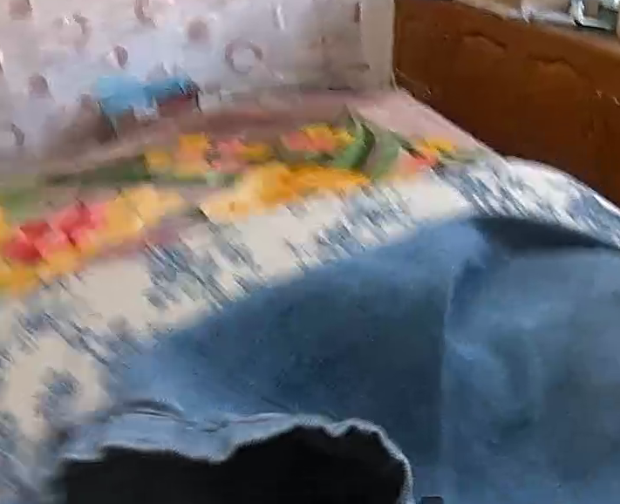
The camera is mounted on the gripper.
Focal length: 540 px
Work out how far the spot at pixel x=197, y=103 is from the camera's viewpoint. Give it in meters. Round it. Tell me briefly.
The spot at pixel x=197, y=103 sits about 1.9 metres away.
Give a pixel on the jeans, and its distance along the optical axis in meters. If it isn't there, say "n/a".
x=546, y=408, 0.2 metres
